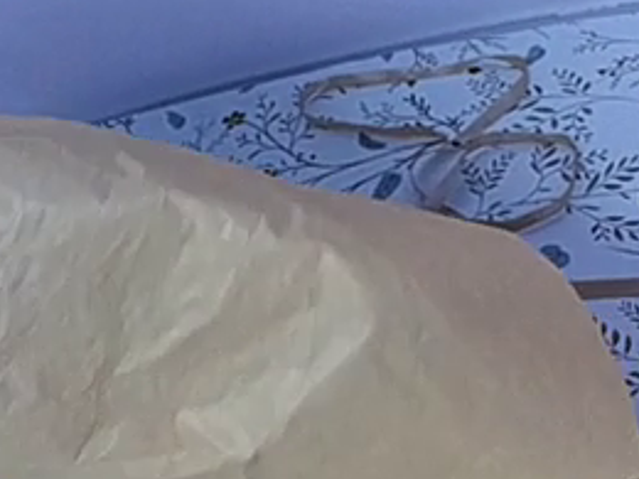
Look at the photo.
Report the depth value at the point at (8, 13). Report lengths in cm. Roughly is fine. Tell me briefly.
Close to 63 centimeters.
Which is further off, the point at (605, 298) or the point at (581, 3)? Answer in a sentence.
That would be the point at (581, 3).
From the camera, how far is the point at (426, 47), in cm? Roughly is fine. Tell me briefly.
Close to 58 centimeters.
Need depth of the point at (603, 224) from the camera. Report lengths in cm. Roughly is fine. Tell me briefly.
Close to 43 centimeters.
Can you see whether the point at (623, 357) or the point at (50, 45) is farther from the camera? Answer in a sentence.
It's the point at (50, 45).
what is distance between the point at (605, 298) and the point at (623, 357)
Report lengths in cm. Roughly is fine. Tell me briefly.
Around 4 centimeters, point to point.
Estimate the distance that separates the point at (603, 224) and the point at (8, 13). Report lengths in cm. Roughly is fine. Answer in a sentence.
It comes to 48 centimeters.
